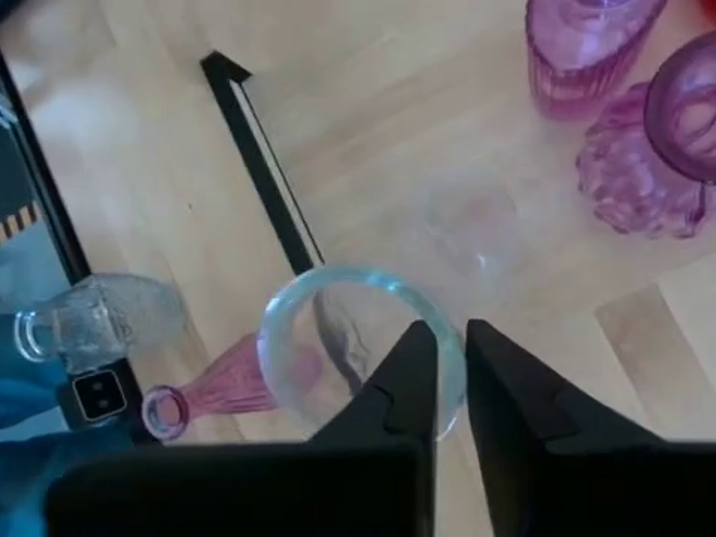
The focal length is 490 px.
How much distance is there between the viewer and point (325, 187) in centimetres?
26.4

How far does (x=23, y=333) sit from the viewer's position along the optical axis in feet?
1.246

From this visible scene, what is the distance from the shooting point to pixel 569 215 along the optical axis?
0.221 metres

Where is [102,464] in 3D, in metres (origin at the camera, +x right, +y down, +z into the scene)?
(-0.018, 0.014, 0.036)

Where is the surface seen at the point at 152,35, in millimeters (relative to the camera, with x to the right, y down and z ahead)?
(-201, -231, 489)

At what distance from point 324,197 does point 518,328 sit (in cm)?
12.2

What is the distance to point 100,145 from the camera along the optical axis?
0.518 metres

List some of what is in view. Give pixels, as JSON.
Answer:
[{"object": "clear vase", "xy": [343, 351]}]

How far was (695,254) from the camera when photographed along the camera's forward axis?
0.203 meters

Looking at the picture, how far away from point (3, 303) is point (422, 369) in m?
2.049

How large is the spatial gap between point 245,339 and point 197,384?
3.23 inches

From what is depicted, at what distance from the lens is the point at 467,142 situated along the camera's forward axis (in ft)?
0.777

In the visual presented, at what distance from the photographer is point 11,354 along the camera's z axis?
771mm

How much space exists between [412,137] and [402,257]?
6.1 cm

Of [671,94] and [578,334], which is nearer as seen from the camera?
[671,94]

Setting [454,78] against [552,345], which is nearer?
[454,78]

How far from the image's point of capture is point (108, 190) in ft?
1.694

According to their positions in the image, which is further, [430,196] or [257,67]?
[257,67]
